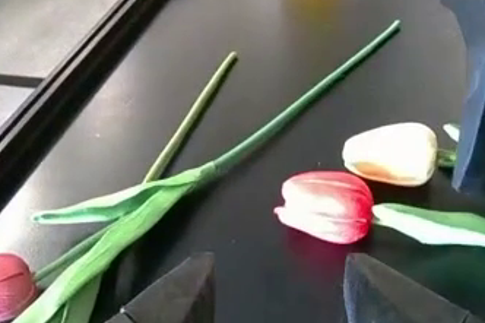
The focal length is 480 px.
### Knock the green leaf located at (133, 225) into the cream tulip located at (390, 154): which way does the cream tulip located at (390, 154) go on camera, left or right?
right

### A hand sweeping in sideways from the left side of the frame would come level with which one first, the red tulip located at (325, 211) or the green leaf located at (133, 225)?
the green leaf

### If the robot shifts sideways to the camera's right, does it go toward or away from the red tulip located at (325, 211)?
toward

